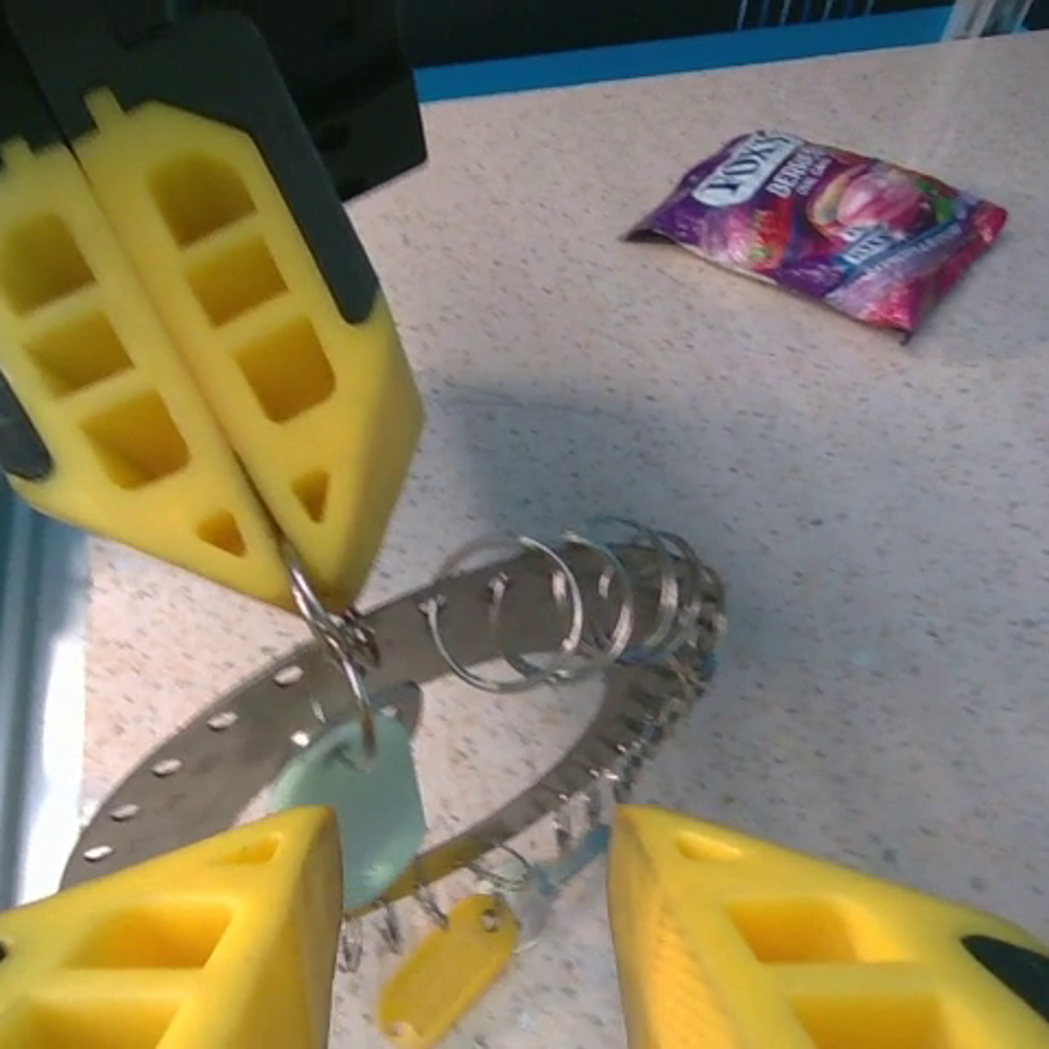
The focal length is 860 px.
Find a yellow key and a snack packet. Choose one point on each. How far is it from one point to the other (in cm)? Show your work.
Yellow key: at (462, 960), depth ≈ 23.8 cm
Snack packet: at (864, 234), depth ≈ 42.5 cm
Difference across the image ≈ 33.6 cm
Depth difference = 42.5 − 23.8 = 18.7 cm
Total distance = √(difference across the image² + depth difference²) = √(33.6² + 18.7²) = 38.5 cm
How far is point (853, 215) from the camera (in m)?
0.43
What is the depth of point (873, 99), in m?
0.58
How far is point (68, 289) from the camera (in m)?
0.11
